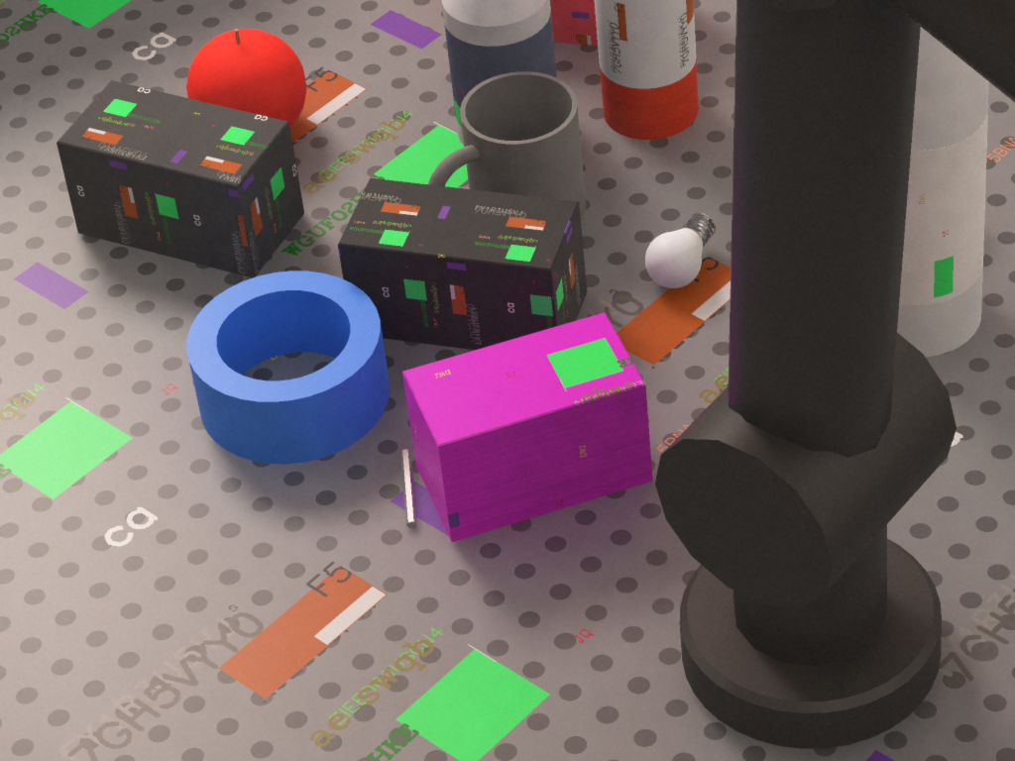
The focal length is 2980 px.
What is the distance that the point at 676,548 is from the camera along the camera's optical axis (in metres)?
1.59

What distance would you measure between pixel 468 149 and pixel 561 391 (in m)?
0.23

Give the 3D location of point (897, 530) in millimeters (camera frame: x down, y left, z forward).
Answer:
(80, -208, 1588)

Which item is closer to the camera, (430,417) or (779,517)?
(779,517)

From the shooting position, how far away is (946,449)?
1442mm

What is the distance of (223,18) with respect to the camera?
1.98m

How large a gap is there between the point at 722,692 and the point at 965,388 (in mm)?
281

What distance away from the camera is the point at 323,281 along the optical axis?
170.3 centimetres

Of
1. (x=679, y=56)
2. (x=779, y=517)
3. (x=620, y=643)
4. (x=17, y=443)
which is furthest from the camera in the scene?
(x=679, y=56)

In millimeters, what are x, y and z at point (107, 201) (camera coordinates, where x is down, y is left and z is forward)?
(-108, 241, 1796)

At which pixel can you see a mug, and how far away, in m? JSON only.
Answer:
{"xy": [519, 139], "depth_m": 1.816}

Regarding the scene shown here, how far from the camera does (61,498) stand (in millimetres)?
1660

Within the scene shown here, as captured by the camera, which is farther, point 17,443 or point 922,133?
point 17,443

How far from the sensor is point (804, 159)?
1.25 m

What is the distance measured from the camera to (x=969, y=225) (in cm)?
163.3

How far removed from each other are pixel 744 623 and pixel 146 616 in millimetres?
328

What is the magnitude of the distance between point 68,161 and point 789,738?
0.60 metres

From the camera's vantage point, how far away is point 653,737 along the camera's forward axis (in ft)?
4.91
